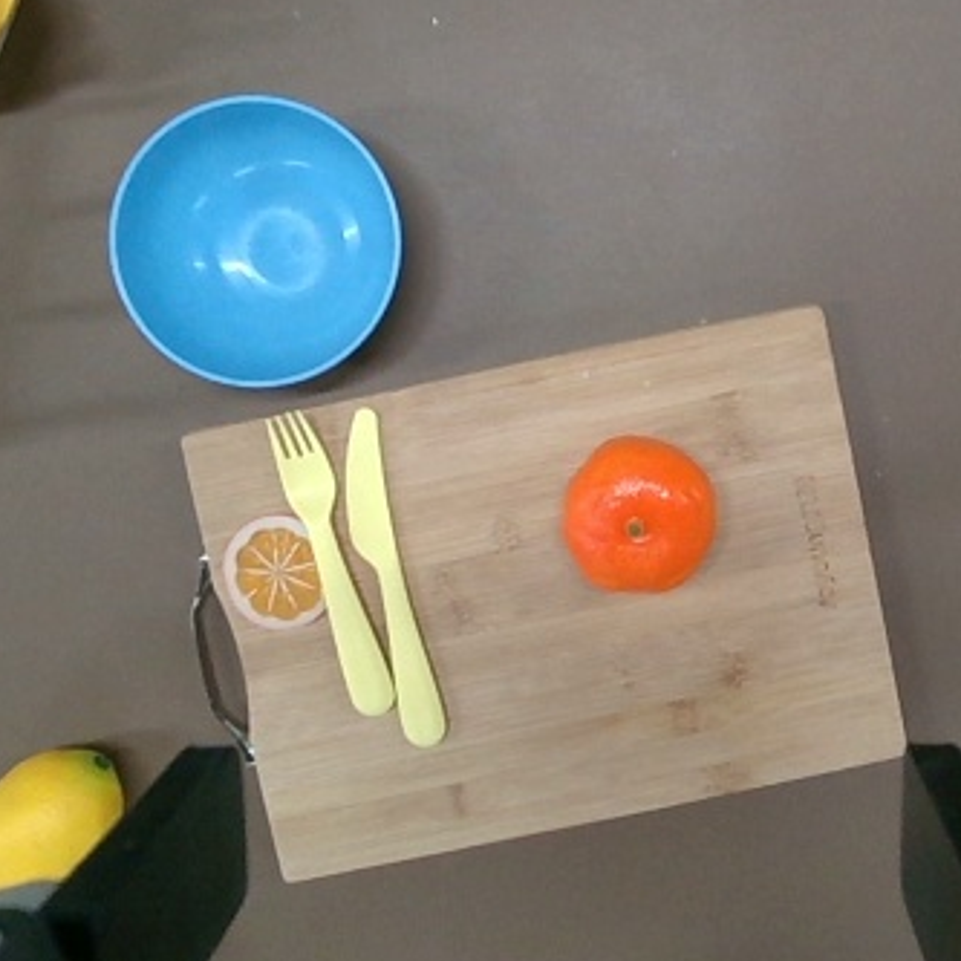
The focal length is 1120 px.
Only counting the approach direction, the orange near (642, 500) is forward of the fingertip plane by 34.0 cm.
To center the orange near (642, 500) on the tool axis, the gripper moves 0.7 cm to the right and 3.7 cm down.
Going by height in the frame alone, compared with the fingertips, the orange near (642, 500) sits higher.
